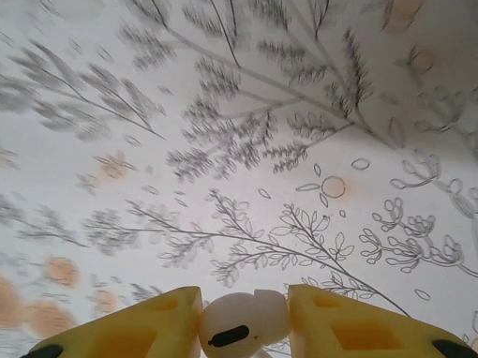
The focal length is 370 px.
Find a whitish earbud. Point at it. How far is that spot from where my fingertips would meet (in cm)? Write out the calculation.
Where the fingertips would meet: at (245, 302), depth ~ 9.3 cm
Whitish earbud: at (241, 322), depth ~ 8.5 cm
Forward = object depth - fingertip depth = 8.5 - 9.3 = -0.8 cm
Right of the fingertips ~ -0.1 cm
Down from the fingertips ~ 0.2 cm
Straight-line distance = sqrt(forward**2 + right**2 + down**2) = sqrt((-0.8)**2 + (-0.1)**2 + 0.2**2) = 0.8 cm
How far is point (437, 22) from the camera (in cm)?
12.0
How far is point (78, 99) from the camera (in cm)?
15.8
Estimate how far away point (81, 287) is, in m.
0.190
